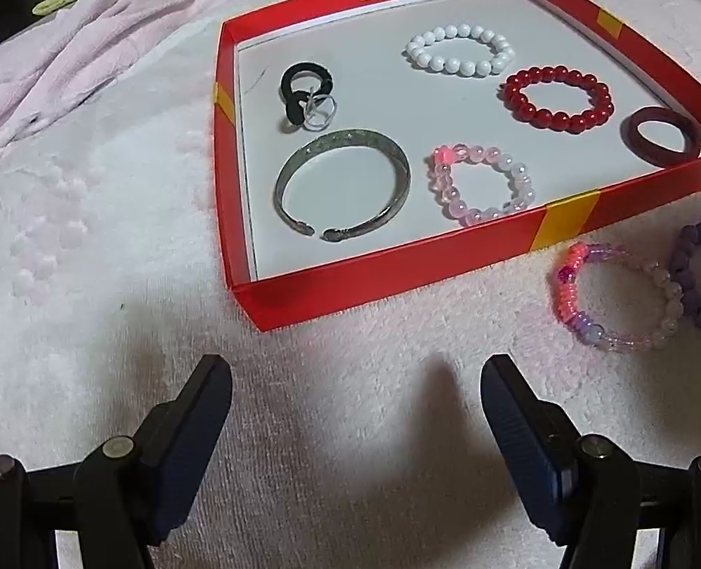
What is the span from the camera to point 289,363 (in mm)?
162

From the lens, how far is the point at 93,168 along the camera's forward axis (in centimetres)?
25.9

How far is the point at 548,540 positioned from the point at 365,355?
94 mm

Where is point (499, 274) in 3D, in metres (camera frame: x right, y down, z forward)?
(0.058, -0.003, 0.161)

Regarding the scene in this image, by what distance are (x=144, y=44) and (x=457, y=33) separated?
14.02 inches

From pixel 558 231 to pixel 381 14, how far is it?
24.1 cm

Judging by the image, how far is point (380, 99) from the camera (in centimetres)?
22.8

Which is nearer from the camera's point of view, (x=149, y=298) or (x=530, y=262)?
(x=530, y=262)

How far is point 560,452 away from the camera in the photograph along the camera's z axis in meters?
0.07

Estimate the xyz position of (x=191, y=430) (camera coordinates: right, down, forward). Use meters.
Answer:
(-0.035, 0.033, 0.088)

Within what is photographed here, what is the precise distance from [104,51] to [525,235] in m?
0.48

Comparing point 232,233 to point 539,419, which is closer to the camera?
point 539,419

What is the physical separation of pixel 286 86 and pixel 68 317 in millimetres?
186

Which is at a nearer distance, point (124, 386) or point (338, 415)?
point (338, 415)

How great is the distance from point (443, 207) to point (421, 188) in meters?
0.01

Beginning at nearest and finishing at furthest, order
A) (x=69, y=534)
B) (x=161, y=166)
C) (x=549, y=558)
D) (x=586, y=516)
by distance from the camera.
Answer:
(x=586, y=516)
(x=549, y=558)
(x=69, y=534)
(x=161, y=166)

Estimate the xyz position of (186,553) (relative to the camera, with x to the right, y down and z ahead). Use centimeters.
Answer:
(-5.9, 9.9, 12.6)

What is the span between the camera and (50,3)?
45.9cm

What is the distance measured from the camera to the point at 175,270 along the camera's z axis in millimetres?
199

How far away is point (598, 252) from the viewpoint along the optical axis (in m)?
0.15

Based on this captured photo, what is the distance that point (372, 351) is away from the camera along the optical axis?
15.7cm

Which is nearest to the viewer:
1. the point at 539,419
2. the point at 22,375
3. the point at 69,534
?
the point at 539,419

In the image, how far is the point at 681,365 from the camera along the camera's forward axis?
4.98 inches
